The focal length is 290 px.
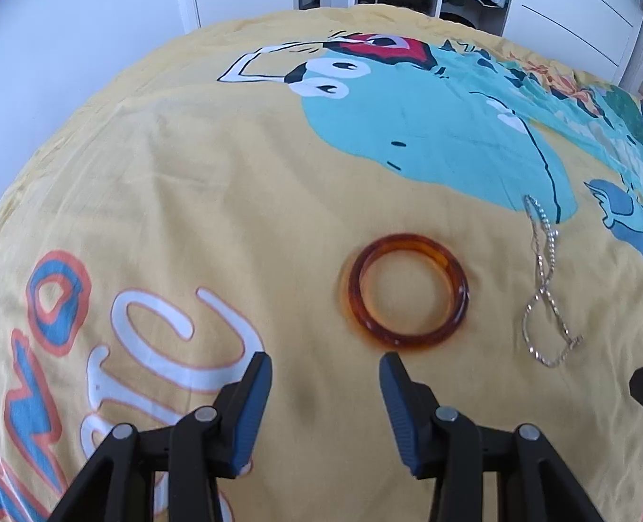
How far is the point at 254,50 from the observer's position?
40.9cm

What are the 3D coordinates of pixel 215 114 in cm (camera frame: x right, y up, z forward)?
(-11.4, 16.0, 27.1)

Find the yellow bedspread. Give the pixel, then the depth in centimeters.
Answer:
[283, 192], 20.8 centimeters

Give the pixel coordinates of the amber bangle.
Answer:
[409, 292]

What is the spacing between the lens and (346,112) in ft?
0.884

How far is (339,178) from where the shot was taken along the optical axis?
0.217 m

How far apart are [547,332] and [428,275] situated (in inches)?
3.91

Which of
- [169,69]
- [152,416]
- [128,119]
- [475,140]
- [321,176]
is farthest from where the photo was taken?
[169,69]

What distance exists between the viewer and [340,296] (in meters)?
0.171

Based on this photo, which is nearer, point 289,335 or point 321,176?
point 289,335

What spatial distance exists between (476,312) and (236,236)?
162mm

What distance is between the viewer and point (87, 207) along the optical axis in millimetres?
209

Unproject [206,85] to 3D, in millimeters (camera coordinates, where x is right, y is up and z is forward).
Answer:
(-155, 241, 322)

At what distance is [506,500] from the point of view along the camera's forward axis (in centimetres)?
4.5

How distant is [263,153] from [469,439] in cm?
23.7

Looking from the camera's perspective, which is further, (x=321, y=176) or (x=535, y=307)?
(x=321, y=176)

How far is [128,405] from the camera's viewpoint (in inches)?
4.92

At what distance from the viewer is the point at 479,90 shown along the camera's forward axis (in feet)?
1.097

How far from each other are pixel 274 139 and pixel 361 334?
184mm
